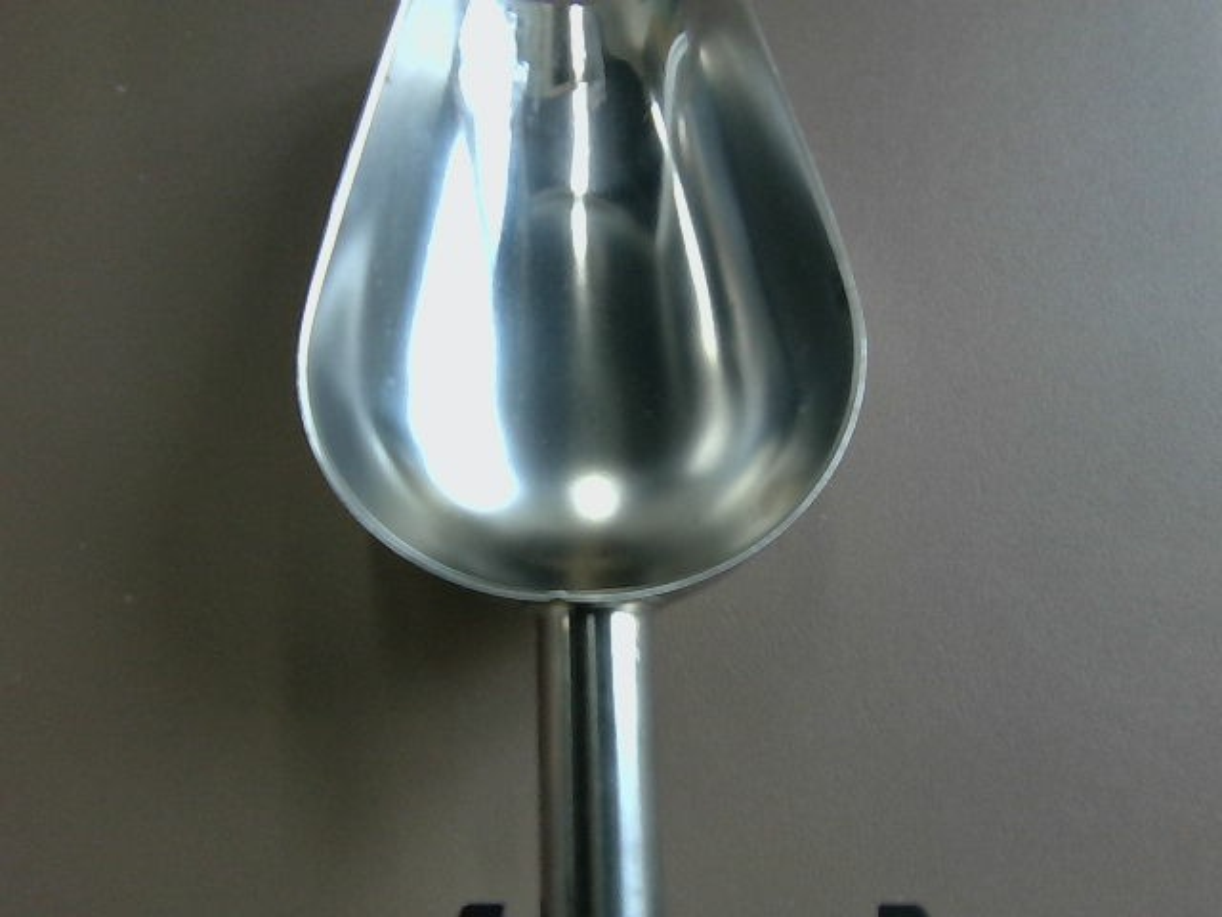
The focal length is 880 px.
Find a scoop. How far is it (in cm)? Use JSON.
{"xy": [583, 352], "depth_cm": 18.4}
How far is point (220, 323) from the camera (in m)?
0.20
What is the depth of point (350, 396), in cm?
15.9
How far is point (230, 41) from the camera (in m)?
0.21
